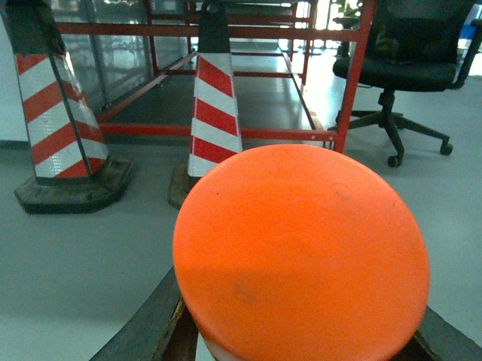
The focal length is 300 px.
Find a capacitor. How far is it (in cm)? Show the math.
Pixel: (301, 249)
Edge pixels: (173, 252), (427, 252)
Size in pixels = 427 − 173 = 254 px
Actual size ≈ 5.3 cm
Distance = focal length × actual size / size in pixels = 300 × 5.3 / 254 = 6.3 cm
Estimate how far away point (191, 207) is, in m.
0.066
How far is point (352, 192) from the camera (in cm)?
6.2
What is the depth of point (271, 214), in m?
0.062
